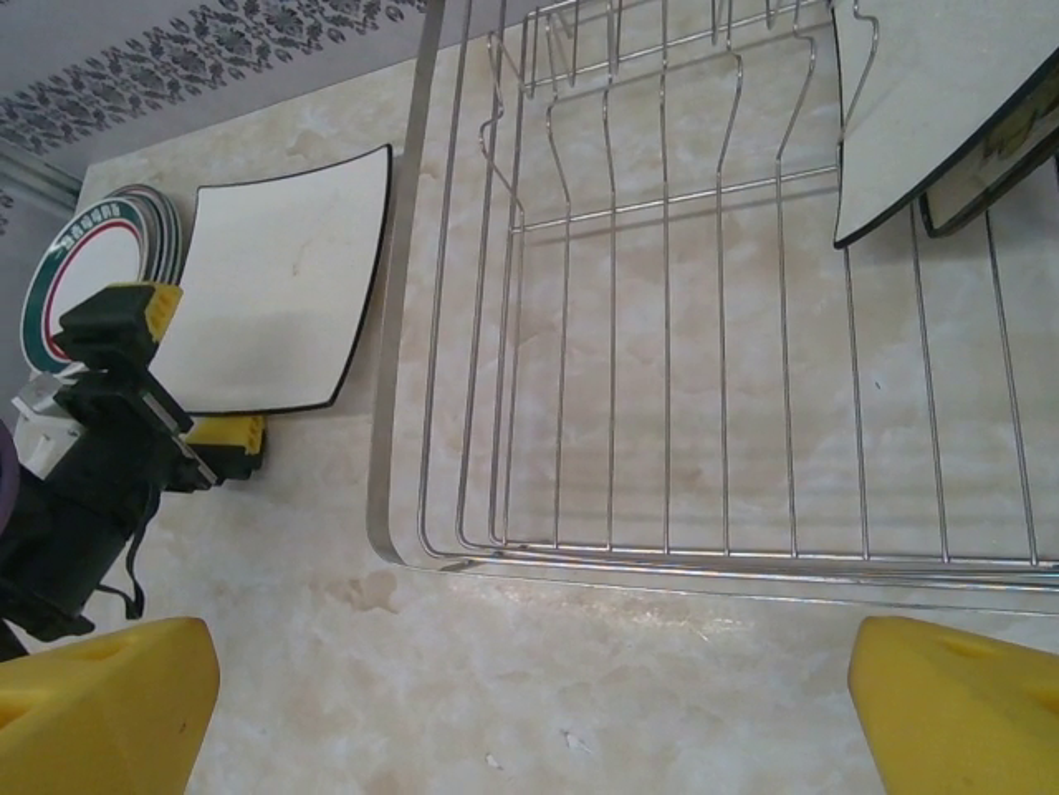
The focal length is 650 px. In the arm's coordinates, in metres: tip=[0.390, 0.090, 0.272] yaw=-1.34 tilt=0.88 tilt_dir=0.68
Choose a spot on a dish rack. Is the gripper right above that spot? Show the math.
Dish rack: at (646, 385)
Going straight down, the gripper lands at: (779, 626)
Gap right in the picture ≈ -0.058 m
Gap up in the picture ≈ 0.133 m
Picture right, in the arm's axes = (cos(yaw), sin(yaw)) = (cos(-1.34), sin(-1.34)) = (0.229, -0.973)
Picture up, in the arm's axes = (-sin(yaw), cos(yaw)) = (0.973, 0.229)
Move = gap right × picture right + gap up × picture up = -0.058 × (0.229, -0.973) + 0.133 × (0.973, 0.229) = (0.116, 0.087) m
Goal = tip + move = (0.390, 0.090) + (0.116, 0.087) = (0.506, 0.177) m
Distance to move = √(0.116² + 0.087²) = 0.145 m
Lined up (within 0.02 m)? 0.145 ≥ 0.02, so no
